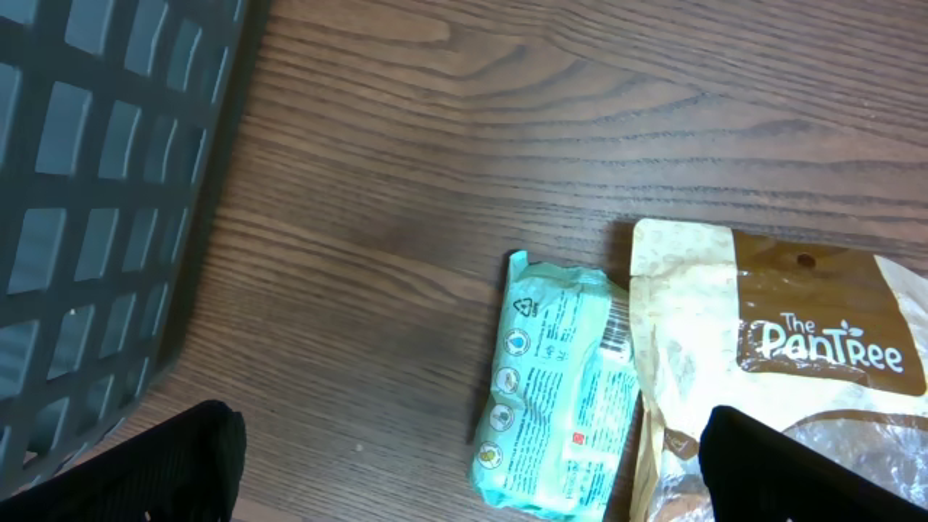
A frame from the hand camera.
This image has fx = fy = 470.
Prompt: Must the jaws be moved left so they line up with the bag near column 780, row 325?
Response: Nope.

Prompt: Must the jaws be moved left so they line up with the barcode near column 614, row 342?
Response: Nope.

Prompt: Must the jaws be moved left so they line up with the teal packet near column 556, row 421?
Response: Nope.

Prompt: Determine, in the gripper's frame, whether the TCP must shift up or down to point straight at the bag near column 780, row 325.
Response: down

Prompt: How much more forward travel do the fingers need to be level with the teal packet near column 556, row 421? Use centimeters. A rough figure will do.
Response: 10

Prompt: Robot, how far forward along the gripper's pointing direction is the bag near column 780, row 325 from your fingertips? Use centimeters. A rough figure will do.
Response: 9

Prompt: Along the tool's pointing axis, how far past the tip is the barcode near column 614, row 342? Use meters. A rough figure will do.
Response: 0.12

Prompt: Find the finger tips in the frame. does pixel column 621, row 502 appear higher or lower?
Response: Lower.

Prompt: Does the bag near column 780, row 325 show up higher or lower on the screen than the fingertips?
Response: Higher.

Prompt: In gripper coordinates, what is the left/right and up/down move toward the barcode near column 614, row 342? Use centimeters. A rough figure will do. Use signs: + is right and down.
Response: [7, 6]

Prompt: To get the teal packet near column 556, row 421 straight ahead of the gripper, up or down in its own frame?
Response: down

